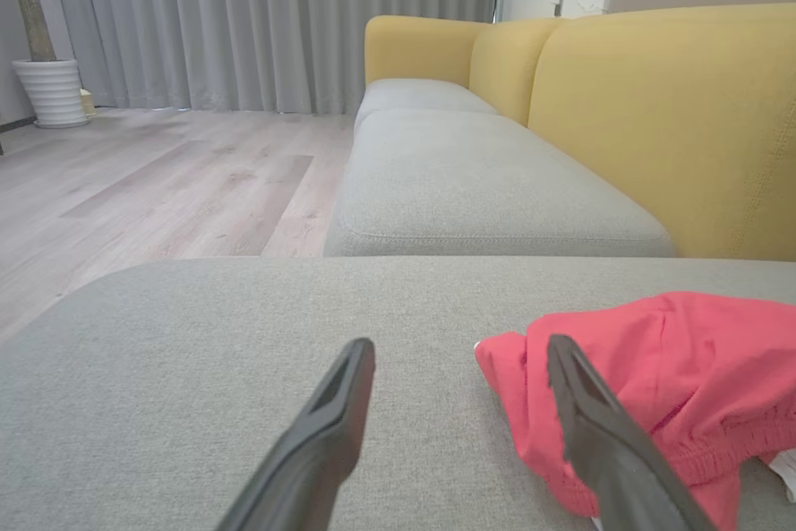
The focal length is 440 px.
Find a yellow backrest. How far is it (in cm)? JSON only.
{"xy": [757, 115], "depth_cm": 59.8}
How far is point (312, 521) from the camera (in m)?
0.069
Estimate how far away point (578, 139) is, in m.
1.139
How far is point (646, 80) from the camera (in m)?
0.852
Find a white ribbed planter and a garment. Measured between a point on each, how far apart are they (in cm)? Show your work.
White ribbed planter: at (49, 79), depth ~ 239.5 cm
Garment: at (749, 379), depth ~ 19.8 cm
Offset in the image plane ~ 285.0 cm
Depth offset = 239.5 - 19.8 = 219.7 cm
Distance = sqrt(offset in the image plane**2 + depth offset**2) = sqrt(285.0**2 + 219.7**2) = 359.9 cm
